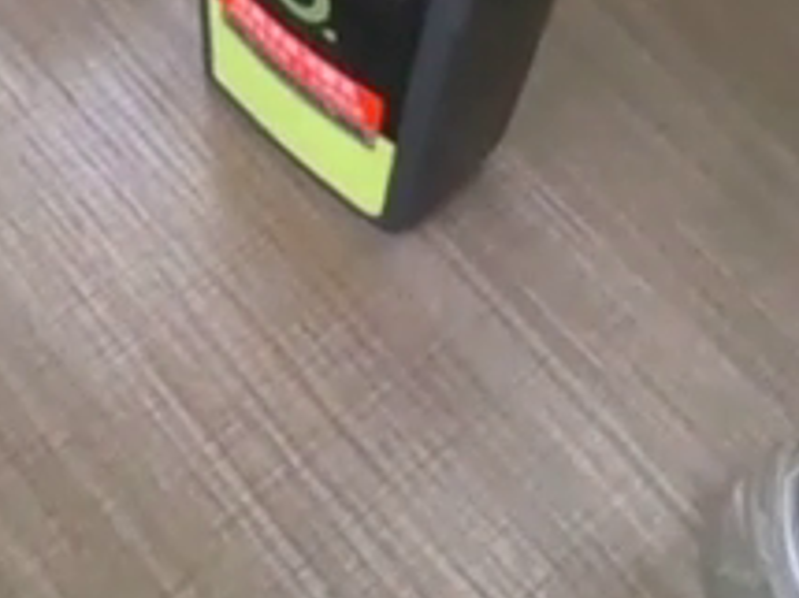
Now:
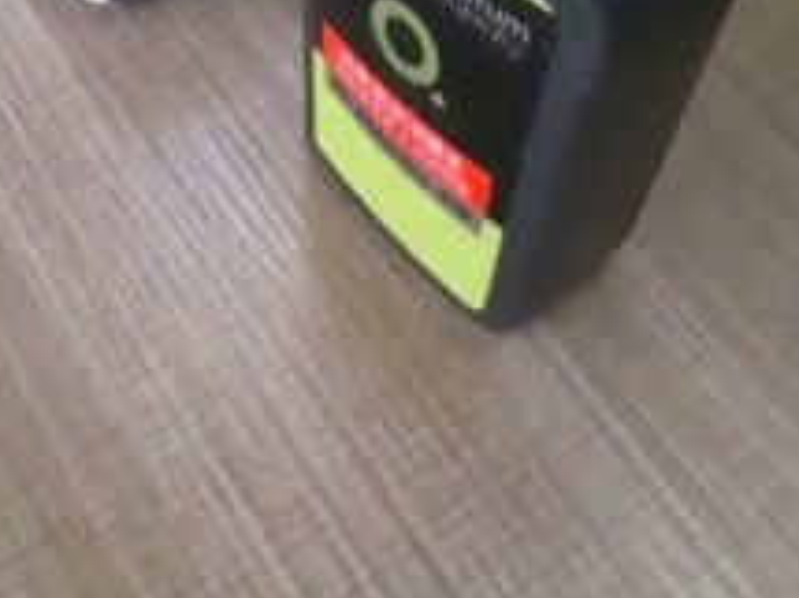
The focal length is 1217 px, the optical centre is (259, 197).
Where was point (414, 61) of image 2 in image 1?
[306, 2]
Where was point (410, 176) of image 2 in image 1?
[308, 103]
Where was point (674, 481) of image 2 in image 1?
[557, 348]
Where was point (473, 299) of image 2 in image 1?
[371, 207]
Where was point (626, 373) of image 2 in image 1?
[509, 259]
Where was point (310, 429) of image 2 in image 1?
[236, 337]
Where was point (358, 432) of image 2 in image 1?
[280, 335]
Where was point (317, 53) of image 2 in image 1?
out of view
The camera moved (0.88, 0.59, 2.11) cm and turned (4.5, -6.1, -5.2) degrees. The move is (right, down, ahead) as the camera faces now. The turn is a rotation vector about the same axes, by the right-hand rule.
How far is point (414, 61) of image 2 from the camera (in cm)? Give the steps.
Same point in image 1: (306, 2)
Lens distortion: small
Corrected for the turn = (306, 2) rotated by (-4.5, 6.1, 5.2) degrees = (449, 108)
Parallax in y = 108 - 61 = 47 px
Pixels from centre = 108 - 197 = -89 px
Depth = (focal length * move down - pixels from centre * move ahead) / parallax = (1217 * 0.59 - (-89) * 2.11) / 47 = (718.03 - (-187.79)) / 47 = 905.82 / 47 = 19.3 cm
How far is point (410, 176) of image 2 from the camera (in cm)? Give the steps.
Same point in image 1: (308, 103)
Lens distortion: small
Corrected for the turn = (308, 103) rotated by (-4.5, 6.1, 5.2) degrees = (442, 209)
Parallax in y = 209 - 176 = 33 px
Pixels from centre = 209 - 197 = 12 px
Depth = (focal length * move down - pixels from centre * move ahead) / parallax = (1217 * 0.59 - 12 * 2.11) / 33 = (718.03 - 25.32) / 33 = 692.71 / 33 = 21.0 cm
